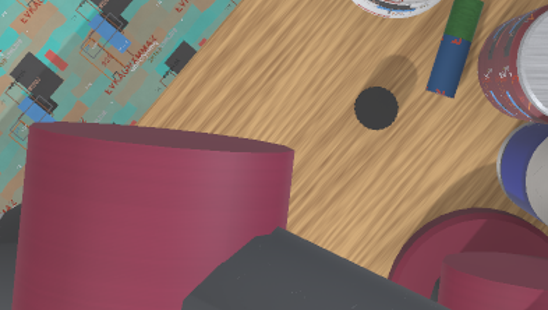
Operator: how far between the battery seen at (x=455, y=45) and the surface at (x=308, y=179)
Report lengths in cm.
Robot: ~14.0 cm
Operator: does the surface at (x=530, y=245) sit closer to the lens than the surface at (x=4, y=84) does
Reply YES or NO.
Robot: YES
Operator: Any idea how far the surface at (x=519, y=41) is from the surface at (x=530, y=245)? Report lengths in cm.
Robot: ~16.8 cm
